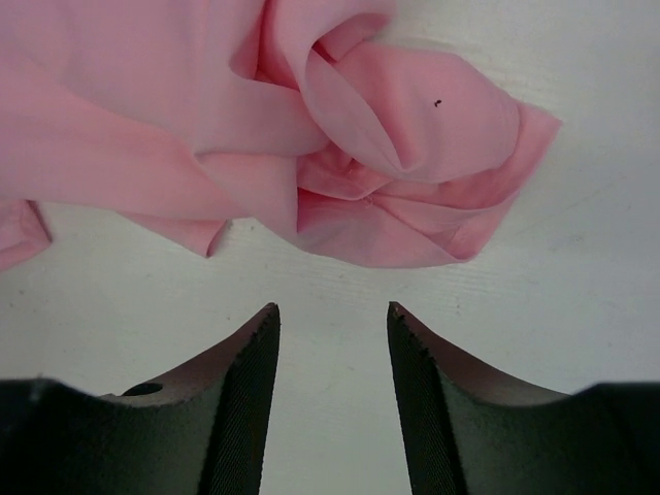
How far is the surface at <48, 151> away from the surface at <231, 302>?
~150 mm
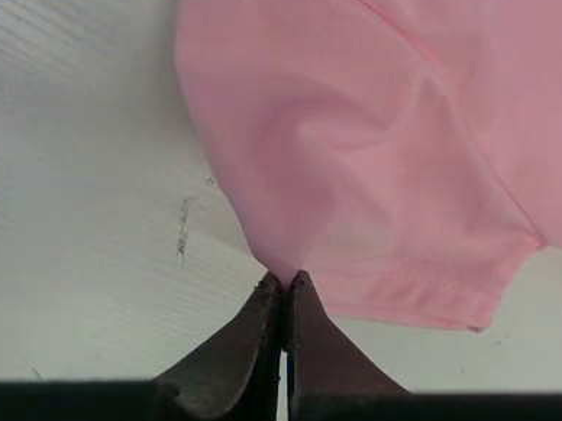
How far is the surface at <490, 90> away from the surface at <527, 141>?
~26 mm
